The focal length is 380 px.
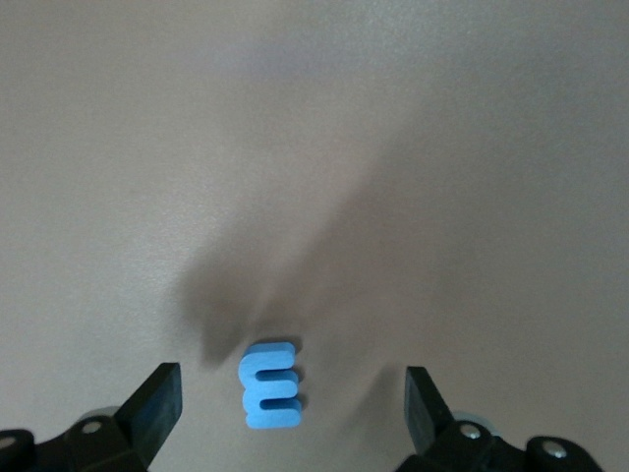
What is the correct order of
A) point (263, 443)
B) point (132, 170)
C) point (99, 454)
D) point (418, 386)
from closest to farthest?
point (99, 454), point (418, 386), point (132, 170), point (263, 443)

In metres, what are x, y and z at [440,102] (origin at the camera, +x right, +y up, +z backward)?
(0.047, 0.053, -0.146)

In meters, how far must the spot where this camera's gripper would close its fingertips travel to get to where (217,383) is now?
0.035

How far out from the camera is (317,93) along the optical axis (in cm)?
14.5

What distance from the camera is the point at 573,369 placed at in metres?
0.167

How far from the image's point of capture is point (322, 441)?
0.575 ft

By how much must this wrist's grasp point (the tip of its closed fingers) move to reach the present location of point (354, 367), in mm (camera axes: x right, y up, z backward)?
(27, 6, -3)

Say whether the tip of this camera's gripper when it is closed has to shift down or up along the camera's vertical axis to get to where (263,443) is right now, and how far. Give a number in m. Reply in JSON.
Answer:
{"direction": "down", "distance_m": 0.032}

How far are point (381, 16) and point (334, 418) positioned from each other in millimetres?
168

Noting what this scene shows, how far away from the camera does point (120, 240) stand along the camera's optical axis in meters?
0.157

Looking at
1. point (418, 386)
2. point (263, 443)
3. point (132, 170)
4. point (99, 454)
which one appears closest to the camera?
point (99, 454)

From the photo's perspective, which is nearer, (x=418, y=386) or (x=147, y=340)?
(x=418, y=386)

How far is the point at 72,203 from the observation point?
0.505ft

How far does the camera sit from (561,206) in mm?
153

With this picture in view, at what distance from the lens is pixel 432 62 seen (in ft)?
0.468

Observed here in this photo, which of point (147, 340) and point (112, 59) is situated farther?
point (147, 340)

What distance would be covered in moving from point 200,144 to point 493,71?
116 mm

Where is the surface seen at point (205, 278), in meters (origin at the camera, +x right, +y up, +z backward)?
(-0.047, -0.016, -0.160)

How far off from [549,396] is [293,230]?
0.449 ft

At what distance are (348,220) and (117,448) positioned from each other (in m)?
0.106

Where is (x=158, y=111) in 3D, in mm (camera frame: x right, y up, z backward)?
(-62, 50, -147)

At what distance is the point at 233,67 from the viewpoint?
14.4 centimetres

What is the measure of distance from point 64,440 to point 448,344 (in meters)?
0.140

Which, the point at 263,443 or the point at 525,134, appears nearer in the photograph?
the point at 525,134

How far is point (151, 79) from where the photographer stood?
145 millimetres

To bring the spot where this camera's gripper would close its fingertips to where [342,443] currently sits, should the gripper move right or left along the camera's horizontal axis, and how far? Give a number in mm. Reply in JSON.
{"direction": "right", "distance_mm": 22}

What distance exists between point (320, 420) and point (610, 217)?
150mm
